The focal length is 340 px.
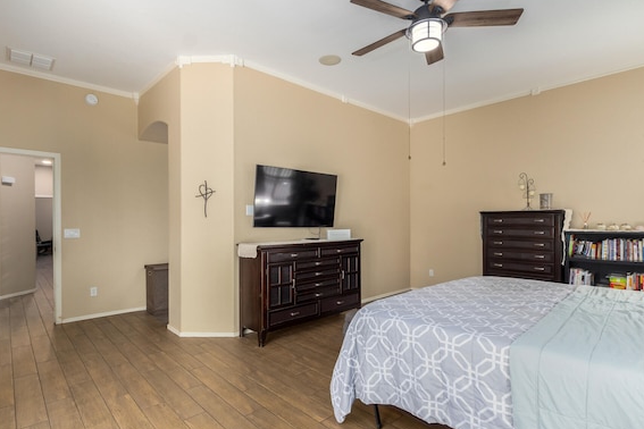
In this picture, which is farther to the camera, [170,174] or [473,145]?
[473,145]

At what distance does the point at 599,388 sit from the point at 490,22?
2.43m

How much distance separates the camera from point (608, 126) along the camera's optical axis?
4.26 m

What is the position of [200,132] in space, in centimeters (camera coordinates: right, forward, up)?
(-135, 373, 91)

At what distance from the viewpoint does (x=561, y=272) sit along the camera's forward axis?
4115mm

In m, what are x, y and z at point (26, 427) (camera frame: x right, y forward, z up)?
(-1.83, 2.00, -1.32)

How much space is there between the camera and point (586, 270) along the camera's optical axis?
414cm

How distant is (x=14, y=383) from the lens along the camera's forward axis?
2.55 metres

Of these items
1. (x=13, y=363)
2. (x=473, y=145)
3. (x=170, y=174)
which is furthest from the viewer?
(x=473, y=145)

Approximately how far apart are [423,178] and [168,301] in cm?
445

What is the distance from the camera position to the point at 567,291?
2.55 metres

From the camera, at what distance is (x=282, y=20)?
3.10m

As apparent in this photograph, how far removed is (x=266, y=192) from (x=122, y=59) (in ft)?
7.06

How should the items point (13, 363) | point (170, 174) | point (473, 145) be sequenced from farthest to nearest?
point (473, 145)
point (170, 174)
point (13, 363)

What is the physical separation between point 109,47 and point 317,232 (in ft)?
10.1

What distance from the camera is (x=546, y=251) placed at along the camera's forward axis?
13.7ft

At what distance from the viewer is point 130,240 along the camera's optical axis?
4686 mm

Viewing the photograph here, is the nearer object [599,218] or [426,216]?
[599,218]

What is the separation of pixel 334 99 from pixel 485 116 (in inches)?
91.7

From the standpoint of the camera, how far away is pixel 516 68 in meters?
4.20

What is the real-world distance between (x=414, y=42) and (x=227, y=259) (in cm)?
274

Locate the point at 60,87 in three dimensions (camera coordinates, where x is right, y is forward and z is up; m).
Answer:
(-3.24, 4.15, 1.57)

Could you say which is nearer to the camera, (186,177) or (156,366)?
(156,366)
